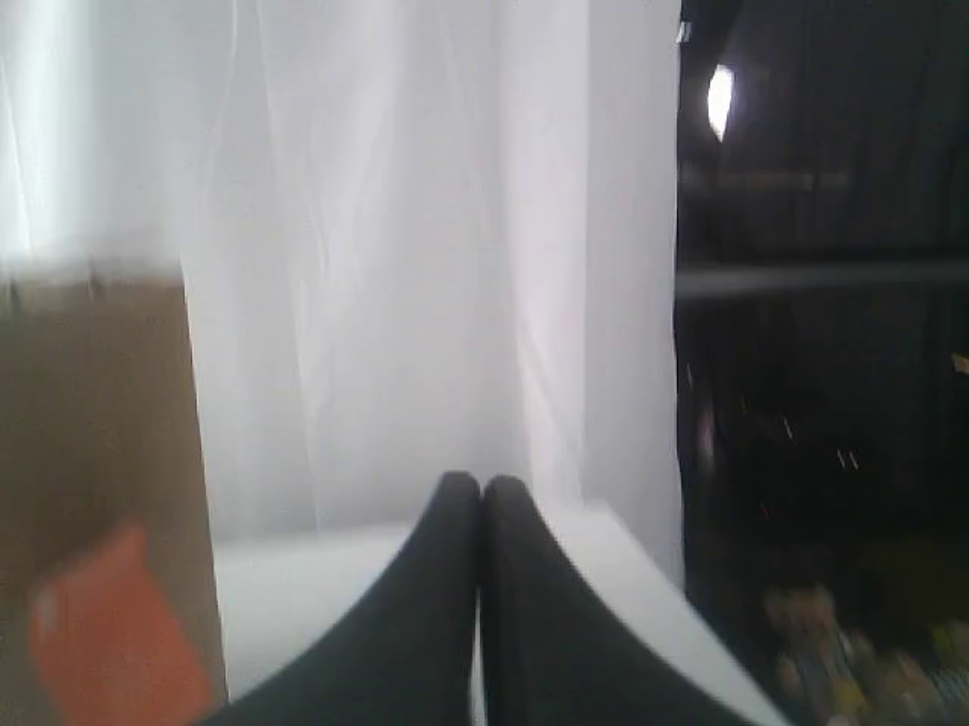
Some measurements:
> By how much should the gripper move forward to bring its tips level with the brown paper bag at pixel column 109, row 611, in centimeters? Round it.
Around 16 centimeters forward.
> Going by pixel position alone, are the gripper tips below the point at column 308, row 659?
No.
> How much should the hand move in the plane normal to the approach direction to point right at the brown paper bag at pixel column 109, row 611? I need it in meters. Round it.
It's 0.16 meters left and 0.15 meters down in the gripper's frame.
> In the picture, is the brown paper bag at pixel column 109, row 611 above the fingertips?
No.
